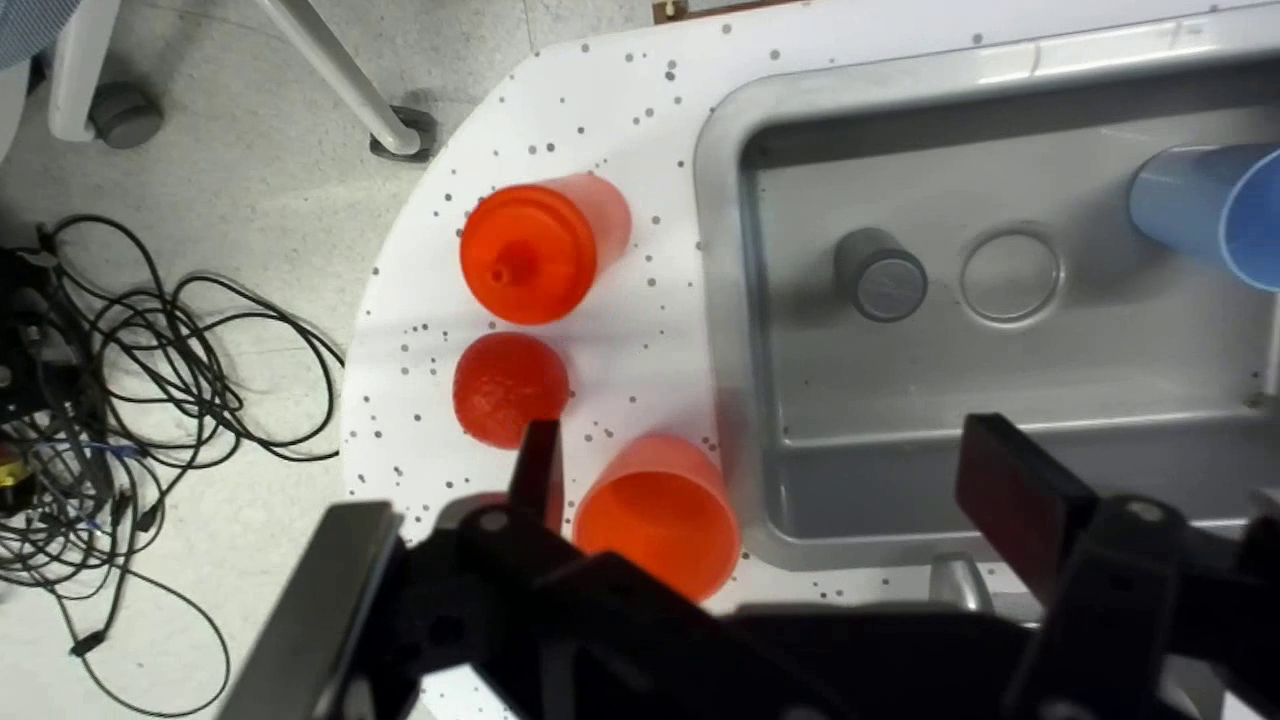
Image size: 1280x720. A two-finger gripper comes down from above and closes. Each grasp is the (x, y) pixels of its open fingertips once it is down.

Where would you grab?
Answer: [[827, 314], [927, 231]]

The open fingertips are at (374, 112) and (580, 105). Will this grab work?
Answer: No

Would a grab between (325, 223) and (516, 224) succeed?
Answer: No

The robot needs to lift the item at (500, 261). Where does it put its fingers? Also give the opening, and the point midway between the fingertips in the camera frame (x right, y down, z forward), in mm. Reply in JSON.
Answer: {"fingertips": [[495, 152], [605, 327]], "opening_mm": 59, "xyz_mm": [-25, -35, 214]}

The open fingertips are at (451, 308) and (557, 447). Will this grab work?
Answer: Yes

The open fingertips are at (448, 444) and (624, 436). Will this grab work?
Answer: No

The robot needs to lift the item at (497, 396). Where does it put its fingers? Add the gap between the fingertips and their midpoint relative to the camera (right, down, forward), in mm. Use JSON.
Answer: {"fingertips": [[458, 318], [574, 426]], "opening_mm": 60, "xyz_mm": [-47, 5, 281]}

